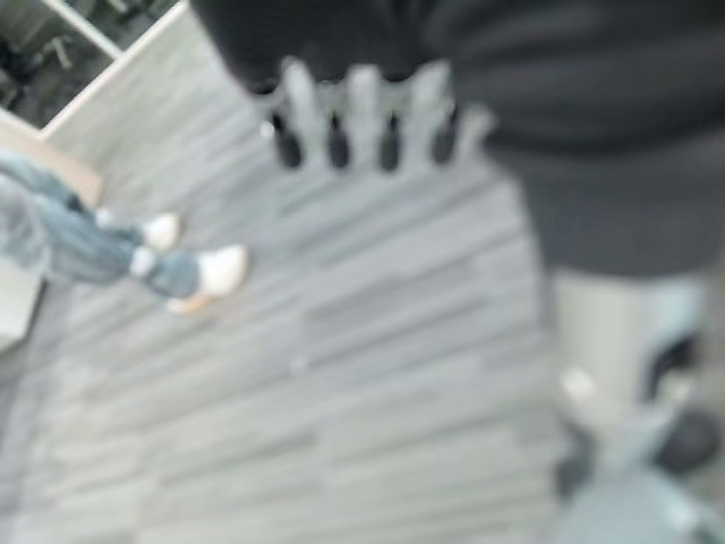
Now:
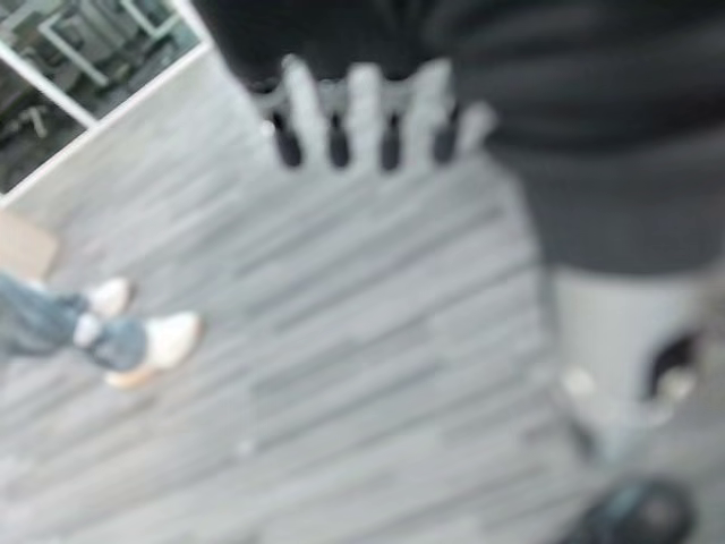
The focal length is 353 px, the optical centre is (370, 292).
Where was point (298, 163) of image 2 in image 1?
on the gripper
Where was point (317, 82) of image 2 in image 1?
on the gripper
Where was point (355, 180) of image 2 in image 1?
hidden
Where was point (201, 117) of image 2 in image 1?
hidden
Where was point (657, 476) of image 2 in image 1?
hidden
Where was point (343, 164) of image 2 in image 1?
on the gripper
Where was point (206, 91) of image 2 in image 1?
hidden
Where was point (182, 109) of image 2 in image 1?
hidden
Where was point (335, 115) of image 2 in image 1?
on the gripper
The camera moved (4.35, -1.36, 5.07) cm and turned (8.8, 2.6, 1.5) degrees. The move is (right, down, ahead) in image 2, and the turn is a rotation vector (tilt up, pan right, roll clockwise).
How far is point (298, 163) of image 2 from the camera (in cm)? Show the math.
Same point in image 1: it moves with the camera, so can't triangulate
Estimated depth ≈ 22.8 cm
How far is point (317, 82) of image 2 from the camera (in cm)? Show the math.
Same point in image 1: it moves with the camera, so can't triangulate
Estimated depth ≈ 18.8 cm
